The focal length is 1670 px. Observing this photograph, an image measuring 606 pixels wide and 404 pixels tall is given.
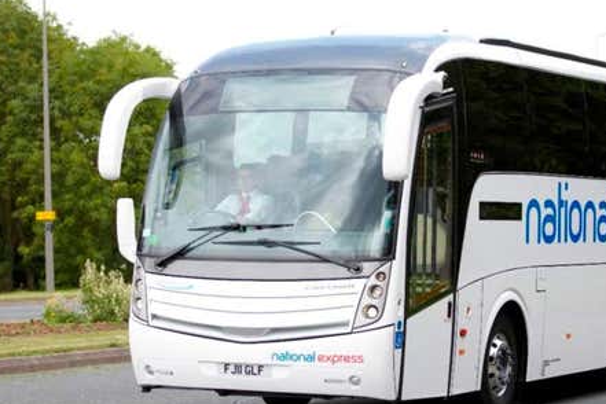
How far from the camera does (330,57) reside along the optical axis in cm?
1359

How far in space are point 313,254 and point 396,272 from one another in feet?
2.10

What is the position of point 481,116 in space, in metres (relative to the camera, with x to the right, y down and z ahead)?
(1.52, -0.73, 14.15)

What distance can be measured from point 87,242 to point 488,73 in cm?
5659

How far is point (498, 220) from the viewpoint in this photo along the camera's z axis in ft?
47.2

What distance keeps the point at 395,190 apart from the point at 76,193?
2232 inches

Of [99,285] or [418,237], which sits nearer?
[418,237]

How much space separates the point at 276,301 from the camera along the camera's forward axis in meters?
12.7

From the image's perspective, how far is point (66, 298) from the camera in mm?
33444

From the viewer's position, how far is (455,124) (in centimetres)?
1362

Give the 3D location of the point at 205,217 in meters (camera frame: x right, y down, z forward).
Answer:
(-0.77, 0.12, 13.20)

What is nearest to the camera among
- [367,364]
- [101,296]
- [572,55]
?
[367,364]

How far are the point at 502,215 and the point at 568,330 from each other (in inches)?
75.0

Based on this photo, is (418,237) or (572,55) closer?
(418,237)

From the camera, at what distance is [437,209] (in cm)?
1329

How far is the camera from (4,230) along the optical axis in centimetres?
7639

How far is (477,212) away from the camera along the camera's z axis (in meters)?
14.0

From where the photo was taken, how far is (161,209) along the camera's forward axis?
13447mm

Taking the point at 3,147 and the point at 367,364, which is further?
the point at 3,147

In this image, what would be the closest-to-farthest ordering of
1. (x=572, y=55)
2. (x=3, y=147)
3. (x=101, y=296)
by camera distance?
(x=572, y=55) < (x=101, y=296) < (x=3, y=147)

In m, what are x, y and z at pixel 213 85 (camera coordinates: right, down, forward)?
(-0.74, -0.96, 13.77)

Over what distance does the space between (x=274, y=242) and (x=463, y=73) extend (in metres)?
2.37

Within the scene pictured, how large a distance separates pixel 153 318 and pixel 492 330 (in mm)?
3015
